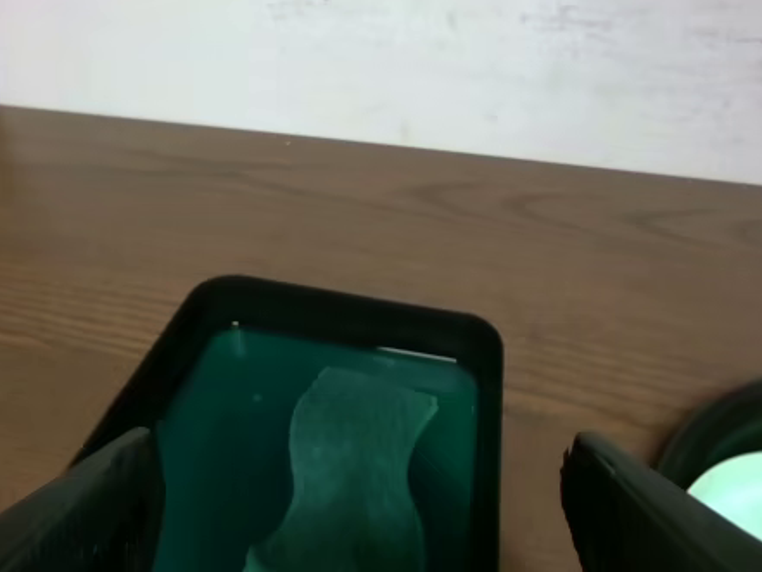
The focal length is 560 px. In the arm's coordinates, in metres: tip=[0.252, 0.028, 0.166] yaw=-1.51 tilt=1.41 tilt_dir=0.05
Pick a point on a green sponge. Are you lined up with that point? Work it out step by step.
Green sponge: pixel (349, 529)
Spot straight below the gripper: below the image
Offset right in the image: about 0.003 m
Offset up in the image: about 0.070 m
Image right, in the arm's axes = (cos(yaw), sin(yaw)) = (cos(-1.51), sin(-1.51)) = (0.061, -0.998)
Image up, in the arm's axes = (-sin(yaw), cos(yaw)) = (0.998, 0.061)
Move = offset right * image right + offset up * image up = 0.003 * (0.061, -0.998) + 0.070 * (0.998, 0.061) = (0.070, 0.001) m
Target = tip + move = (0.252, 0.028) + (0.070, 0.001) = (0.322, 0.029) m
Distance to move = sqrt(0.070^2 + 0.001^2) = 0.070 m
Lined up (within 0.02 m)? 0.070 >= 0.02, so no
